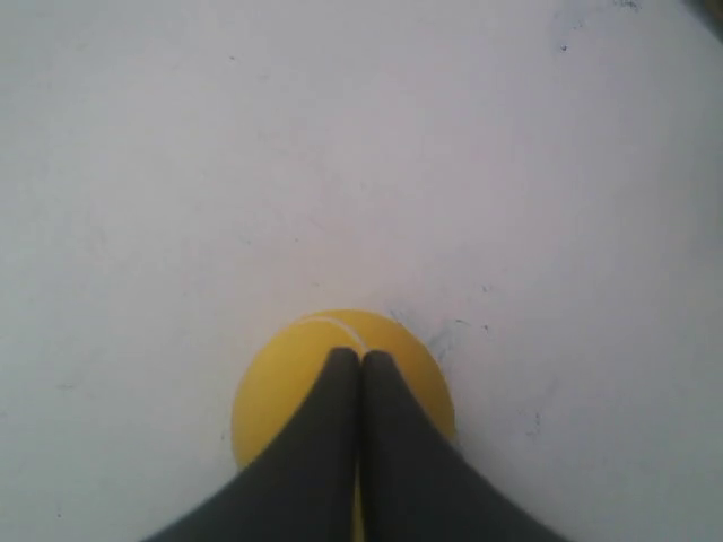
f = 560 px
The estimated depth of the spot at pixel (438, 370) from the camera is 0.17 m.
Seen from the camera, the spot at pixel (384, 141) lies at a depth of 0.19 m.
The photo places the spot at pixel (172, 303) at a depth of 0.17 m.
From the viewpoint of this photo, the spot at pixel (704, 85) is 0.20 m away.
